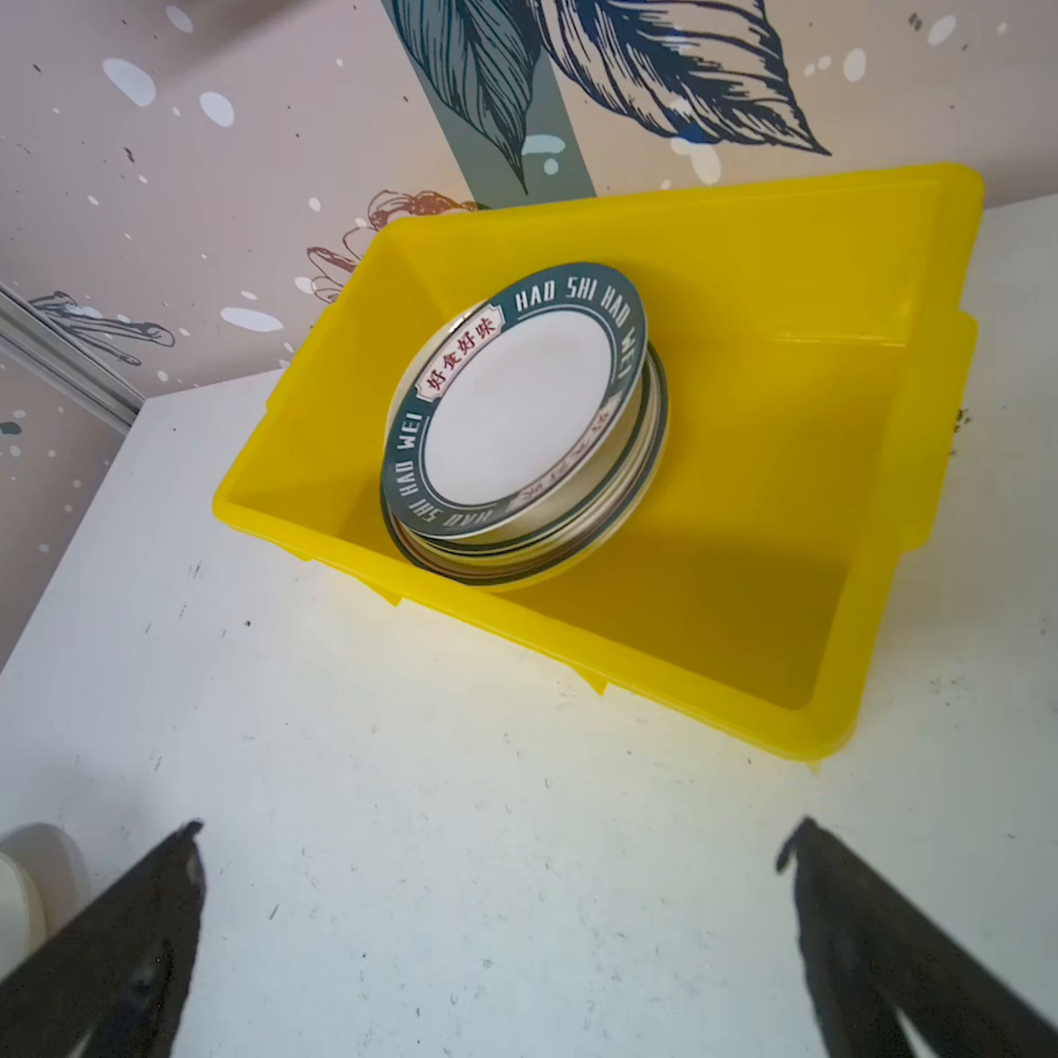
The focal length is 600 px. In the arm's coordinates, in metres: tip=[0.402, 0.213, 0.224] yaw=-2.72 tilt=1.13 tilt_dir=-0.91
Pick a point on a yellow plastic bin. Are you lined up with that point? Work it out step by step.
Yellow plastic bin: pixel (799, 280)
Spot straight below the gripper: (717, 918)
Error right in the image ≈ 0.109 m
Error up in the image ≈ 0.268 m
Image right, in the arm's axes = (cos(yaw), sin(yaw)) = (cos(-2.72), sin(-2.72)) = (-0.912, -0.409)
Image up, in the arm's axes = (-sin(yaw), cos(yaw)) = (0.409, -0.912)
Move = error right × image right + error up × image up = 0.109 × (-0.912, -0.409) + 0.268 × (0.409, -0.912) = (0.010, -0.289) m
Target = tip + move = (0.402, 0.213) + (0.010, -0.289) = (0.412, -0.076) m
Length of the move = √(0.010² + (-0.289)²) = 0.289 m
Lined up (within 0.02 m)? 0.289 ≥ 0.02, so no
